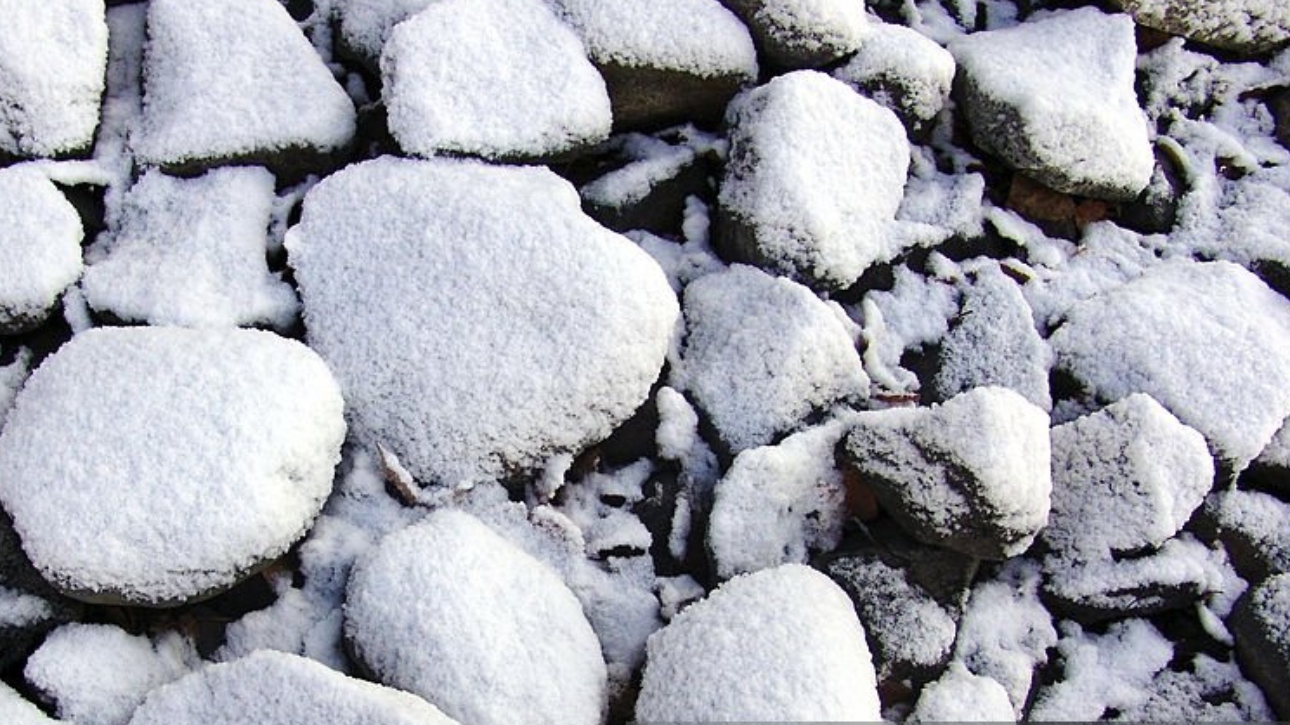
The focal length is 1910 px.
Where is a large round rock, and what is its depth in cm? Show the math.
Location: (169, 460)
Edge pixels: (6, 502), (338, 413)
Apparent size = √((338 − 6)² + (502 − 413)²) = 344 px
Physical size ≈ 17.5 cm
Depth = focal length × physical size / apparent size = 1910 × 17.5 / 344 = 97.2 cm
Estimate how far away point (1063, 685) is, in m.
1.004
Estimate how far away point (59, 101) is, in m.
1.090
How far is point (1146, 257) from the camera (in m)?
1.107
